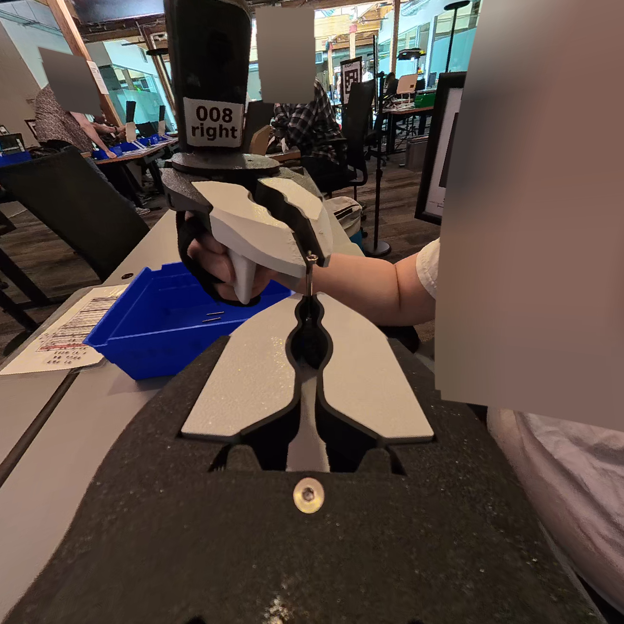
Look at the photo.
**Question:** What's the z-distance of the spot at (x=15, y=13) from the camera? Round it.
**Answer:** I'd say 176 inches.

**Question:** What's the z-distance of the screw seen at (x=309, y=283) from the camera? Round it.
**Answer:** I'd say 5 inches.

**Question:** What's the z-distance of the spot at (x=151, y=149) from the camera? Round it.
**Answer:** I'd say 140 inches.

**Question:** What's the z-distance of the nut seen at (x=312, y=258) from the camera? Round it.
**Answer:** I'd say 5 inches.

